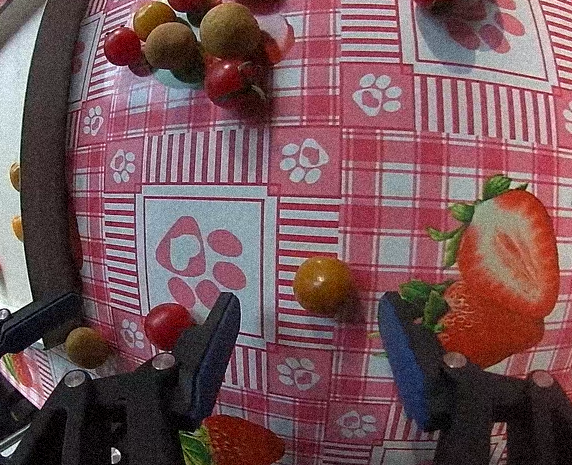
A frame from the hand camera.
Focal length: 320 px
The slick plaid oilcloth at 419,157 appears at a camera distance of 11.1 centimetres.
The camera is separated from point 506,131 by 10.0 centimetres.
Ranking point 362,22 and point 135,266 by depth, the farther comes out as point 135,266.
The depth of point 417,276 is 11.6 centimetres.
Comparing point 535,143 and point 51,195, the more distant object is point 51,195.
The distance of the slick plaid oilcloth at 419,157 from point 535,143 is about 5.3 centimetres.
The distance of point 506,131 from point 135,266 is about 18.4 centimetres.
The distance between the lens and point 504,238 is 10.5 centimetres.
